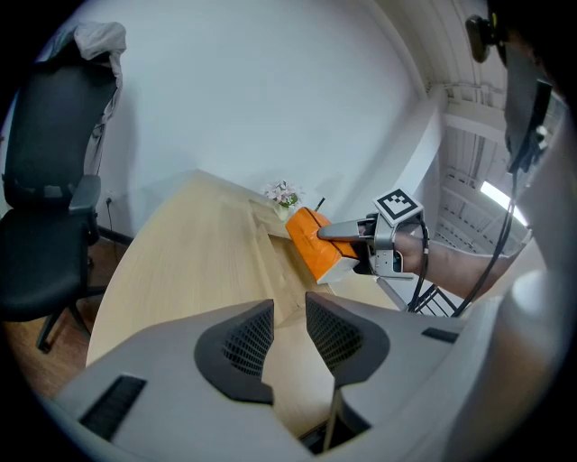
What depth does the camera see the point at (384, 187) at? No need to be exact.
1122 millimetres
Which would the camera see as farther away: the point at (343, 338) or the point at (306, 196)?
The point at (306, 196)
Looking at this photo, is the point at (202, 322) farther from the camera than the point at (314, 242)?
No
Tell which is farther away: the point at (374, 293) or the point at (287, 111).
The point at (287, 111)
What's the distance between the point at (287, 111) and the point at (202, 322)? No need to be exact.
981 millimetres
